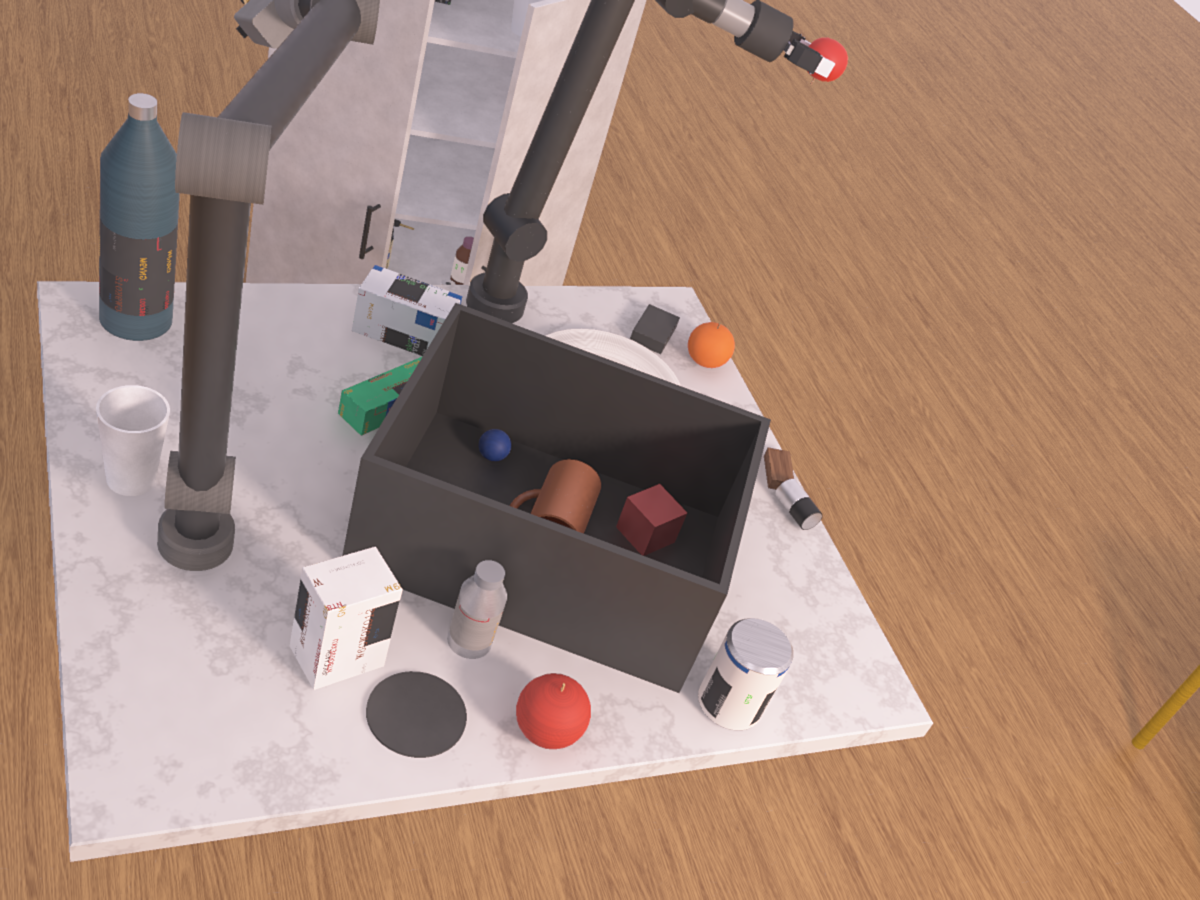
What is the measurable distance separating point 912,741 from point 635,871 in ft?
2.237

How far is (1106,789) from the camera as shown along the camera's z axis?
2.717 metres

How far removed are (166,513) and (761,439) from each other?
66.7 centimetres

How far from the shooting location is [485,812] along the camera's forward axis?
2.321 meters

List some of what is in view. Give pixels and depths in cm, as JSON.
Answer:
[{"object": "can", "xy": [745, 674], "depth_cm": 140.8}, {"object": "block", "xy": [777, 467], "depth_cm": 178.5}]

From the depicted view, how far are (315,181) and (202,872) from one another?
1279 millimetres

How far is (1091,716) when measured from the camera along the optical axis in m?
2.853

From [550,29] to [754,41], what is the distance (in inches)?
24.71

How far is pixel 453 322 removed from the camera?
1.586 m

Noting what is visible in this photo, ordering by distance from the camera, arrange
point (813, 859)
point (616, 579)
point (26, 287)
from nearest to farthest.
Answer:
point (616, 579), point (813, 859), point (26, 287)

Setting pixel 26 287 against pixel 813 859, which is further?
pixel 26 287

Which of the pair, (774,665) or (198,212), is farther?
(774,665)

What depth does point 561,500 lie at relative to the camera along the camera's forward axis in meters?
1.561

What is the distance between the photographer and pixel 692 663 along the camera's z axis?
145.6 centimetres

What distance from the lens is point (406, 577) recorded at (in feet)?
4.868

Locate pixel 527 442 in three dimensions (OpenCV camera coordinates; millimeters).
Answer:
(-91, -9, 1709)

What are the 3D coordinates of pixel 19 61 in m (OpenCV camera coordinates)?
(-1.537, -1.029, 3.586)

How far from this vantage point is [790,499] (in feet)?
5.689
